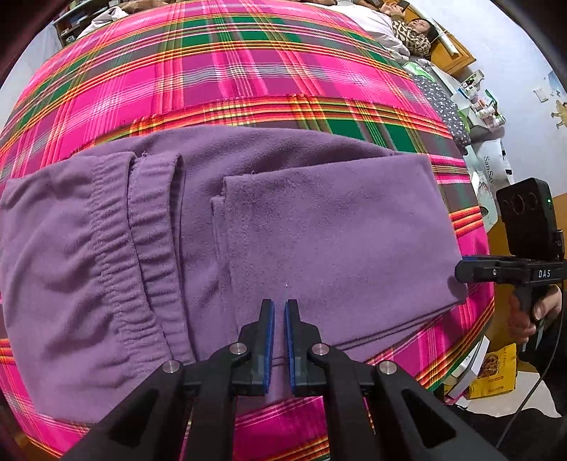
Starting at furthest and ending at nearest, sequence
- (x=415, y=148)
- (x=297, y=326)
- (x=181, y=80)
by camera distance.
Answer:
(x=415, y=148), (x=181, y=80), (x=297, y=326)

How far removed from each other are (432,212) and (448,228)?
3.0 cm

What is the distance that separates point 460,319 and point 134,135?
1.257ft

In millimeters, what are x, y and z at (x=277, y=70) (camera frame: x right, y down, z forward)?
(-4, -191, 177)

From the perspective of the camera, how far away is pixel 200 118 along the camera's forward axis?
0.491ft

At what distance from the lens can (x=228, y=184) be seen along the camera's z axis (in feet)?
0.388

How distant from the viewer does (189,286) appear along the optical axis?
114 mm

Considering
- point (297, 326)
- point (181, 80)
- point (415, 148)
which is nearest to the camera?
point (297, 326)

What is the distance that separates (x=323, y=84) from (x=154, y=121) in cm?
17.8

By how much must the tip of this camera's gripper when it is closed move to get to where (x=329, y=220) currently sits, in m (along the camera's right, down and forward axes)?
(0.031, -0.052, 0.004)

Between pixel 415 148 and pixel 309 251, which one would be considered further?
pixel 415 148

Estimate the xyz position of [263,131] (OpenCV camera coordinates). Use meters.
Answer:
(-0.012, -0.079, 0.133)

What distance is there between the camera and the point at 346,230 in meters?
0.137

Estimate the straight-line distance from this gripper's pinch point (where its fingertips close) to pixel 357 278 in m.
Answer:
0.052

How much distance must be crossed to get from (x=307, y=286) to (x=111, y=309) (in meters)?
0.116

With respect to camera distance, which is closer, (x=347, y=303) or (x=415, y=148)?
(x=347, y=303)

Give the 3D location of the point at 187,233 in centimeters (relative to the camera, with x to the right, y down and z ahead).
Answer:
(-5.4, -0.8, 11.7)

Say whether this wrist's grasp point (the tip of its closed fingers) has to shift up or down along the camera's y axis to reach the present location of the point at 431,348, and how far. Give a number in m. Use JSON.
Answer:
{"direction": "down", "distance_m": 0.069}

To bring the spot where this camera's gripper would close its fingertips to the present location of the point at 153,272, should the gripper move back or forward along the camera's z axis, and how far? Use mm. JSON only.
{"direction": "back", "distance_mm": 29}

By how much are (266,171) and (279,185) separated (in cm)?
1.6

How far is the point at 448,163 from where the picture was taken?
223 mm

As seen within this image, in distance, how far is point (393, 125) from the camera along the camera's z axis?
0.662ft

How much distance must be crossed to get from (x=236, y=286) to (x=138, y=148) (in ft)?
0.385

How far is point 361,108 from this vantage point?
0.193 metres

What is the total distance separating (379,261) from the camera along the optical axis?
0.460 ft

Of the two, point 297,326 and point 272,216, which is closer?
point 297,326

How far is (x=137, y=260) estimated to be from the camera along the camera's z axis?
3.94 inches
